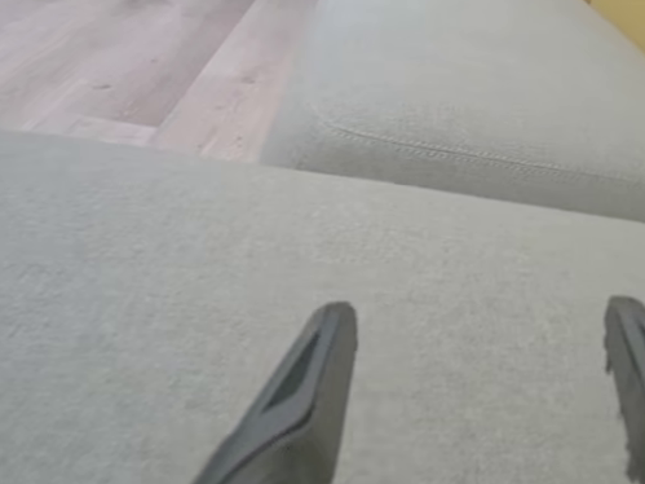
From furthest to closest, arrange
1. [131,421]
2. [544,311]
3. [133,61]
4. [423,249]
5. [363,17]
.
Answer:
1. [133,61]
2. [363,17]
3. [423,249]
4. [544,311]
5. [131,421]

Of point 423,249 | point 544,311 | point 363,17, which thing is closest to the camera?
point 544,311

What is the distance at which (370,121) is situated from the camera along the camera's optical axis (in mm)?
601

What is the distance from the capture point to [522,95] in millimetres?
651

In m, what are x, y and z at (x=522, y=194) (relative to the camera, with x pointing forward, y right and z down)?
(0.584, 0.190, -0.046)

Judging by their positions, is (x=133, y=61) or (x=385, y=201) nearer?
(x=385, y=201)

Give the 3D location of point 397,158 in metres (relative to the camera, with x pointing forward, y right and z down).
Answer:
(0.585, 0.069, -0.077)

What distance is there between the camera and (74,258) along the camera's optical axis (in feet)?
1.063

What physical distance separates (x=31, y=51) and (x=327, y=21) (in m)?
0.952

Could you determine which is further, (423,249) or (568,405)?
(423,249)

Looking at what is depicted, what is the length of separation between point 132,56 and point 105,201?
133.3 centimetres

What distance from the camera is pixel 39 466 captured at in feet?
0.742

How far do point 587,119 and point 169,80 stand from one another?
3.596 ft

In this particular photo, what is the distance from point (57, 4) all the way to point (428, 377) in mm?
1861

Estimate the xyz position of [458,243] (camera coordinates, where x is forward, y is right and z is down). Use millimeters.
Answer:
(362, 79, 1)

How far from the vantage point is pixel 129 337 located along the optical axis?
27.8cm

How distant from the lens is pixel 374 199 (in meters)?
0.412

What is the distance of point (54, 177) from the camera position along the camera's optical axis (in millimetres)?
395

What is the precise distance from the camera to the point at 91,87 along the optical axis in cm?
142.4

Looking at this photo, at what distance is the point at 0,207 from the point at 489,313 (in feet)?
0.825

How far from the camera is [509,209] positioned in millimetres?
423

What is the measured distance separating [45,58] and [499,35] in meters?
1.089

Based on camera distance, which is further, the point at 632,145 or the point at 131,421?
the point at 632,145
